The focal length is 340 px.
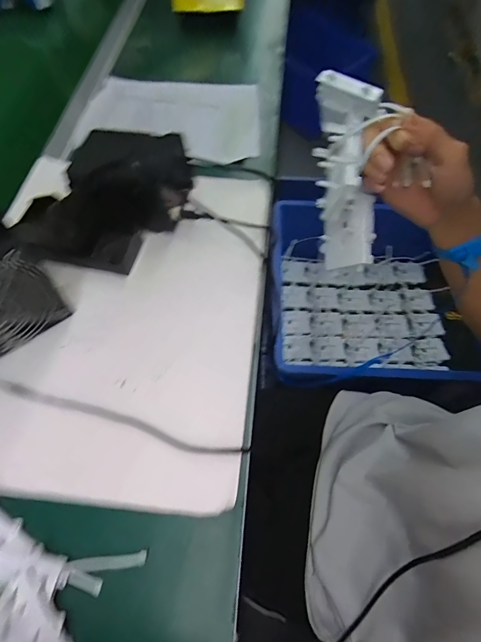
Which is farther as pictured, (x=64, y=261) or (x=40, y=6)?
(x=40, y=6)

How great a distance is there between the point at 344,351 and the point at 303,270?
23.0 cm

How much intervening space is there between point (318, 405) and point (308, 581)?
23.8cm

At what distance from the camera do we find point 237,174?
54.5cm

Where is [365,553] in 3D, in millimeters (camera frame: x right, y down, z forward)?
(155, 289, 426)

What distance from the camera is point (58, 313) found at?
0.424 m

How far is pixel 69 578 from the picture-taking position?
1.031ft

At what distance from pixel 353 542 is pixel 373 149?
452 mm

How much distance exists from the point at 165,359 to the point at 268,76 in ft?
2.316

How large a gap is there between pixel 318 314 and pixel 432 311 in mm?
270

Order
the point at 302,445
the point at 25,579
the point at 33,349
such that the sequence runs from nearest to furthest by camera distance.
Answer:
the point at 25,579, the point at 33,349, the point at 302,445

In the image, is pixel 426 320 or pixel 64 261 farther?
pixel 426 320

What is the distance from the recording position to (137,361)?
43.3 centimetres

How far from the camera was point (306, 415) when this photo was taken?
0.554 m

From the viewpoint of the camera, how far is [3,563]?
1.017 feet

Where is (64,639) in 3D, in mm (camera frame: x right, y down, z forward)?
(-150, 272, 293)

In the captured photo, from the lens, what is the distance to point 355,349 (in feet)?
2.579

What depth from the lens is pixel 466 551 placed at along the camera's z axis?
0.302m

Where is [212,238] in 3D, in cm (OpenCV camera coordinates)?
(-3.6, -10.5, 43.8)

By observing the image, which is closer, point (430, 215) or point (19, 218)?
point (430, 215)

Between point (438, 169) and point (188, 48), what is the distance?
779 millimetres

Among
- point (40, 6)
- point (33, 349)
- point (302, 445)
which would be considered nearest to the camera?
point (33, 349)

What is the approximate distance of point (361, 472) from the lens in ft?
1.476
